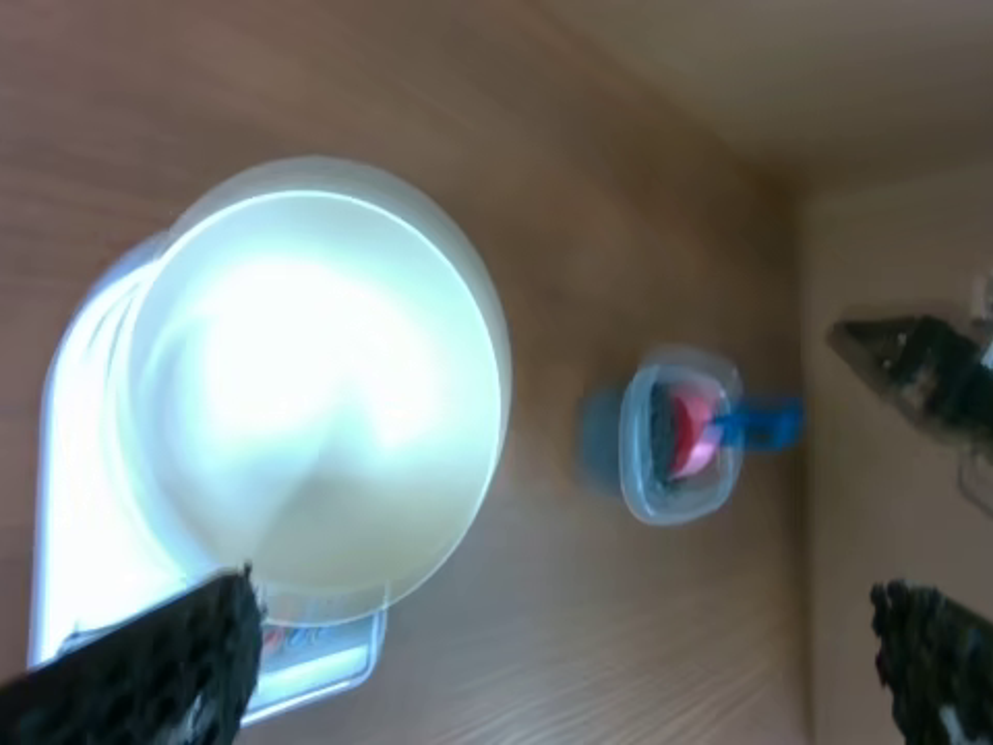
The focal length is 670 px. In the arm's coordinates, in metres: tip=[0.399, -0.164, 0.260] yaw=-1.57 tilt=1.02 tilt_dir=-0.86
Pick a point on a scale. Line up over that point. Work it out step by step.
Scale: pixel (102, 572)
Spot straight below the gripper: (68, 513)
Gap right in the image ≈ 0.014 m
Gap up in the image ≈ -0.023 m
Image right, in the arm's axes = (cos(yaw), sin(yaw)) = (cos(-1.57), sin(-1.57)) = (0.001, -1.000)
Image up, in the arm's axes = (-sin(yaw), cos(yaw)) = (1.000, 0.001)
Move = gap right × image right + gap up × image up = 0.014 × (0.001, -1.000) + (-0.023) × (1.000, 0.001) = (-0.023, -0.014) m
Target = tip + move = (0.399, -0.164) + (-0.023, -0.014) = (0.376, -0.178) m
Length of the move = √((-0.023)² + (-0.014)²) = 0.027 m
Already lined up (within 0.02 m)? 0.027 ≥ 0.02, so no
